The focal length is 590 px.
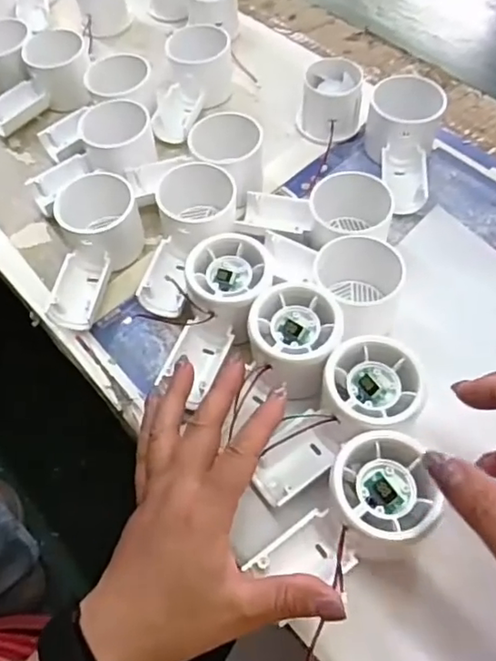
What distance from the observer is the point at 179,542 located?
0.988 ft

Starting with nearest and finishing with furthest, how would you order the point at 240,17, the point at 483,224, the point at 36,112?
the point at 483,224 → the point at 36,112 → the point at 240,17

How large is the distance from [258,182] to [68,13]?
1.212 ft

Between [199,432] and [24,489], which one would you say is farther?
[24,489]

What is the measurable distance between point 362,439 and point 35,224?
324 millimetres

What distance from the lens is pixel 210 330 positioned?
408 mm

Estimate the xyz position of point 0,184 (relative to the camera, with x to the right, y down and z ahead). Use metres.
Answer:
(-0.222, -0.131, 0.513)

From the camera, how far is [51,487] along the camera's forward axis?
1.17m

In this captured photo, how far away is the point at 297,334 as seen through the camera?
371mm

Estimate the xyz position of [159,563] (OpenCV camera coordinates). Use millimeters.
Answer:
(-44, 115, 299)

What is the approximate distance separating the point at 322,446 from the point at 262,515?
0.06 meters

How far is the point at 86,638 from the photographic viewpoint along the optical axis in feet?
0.98

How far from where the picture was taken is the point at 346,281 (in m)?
0.43

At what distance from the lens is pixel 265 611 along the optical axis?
0.954 ft

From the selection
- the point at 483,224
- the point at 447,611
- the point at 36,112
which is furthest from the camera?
the point at 36,112

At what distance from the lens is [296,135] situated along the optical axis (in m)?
0.53

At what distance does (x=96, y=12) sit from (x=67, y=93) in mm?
129

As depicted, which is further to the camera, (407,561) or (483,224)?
(483,224)

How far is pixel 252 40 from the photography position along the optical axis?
59.3cm

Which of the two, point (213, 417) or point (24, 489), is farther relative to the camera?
point (24, 489)

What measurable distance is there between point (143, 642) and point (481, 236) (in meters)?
0.37

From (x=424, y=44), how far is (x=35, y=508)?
3.413ft

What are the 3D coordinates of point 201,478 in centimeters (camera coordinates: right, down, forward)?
(-2.6, 8.0, 32.4)
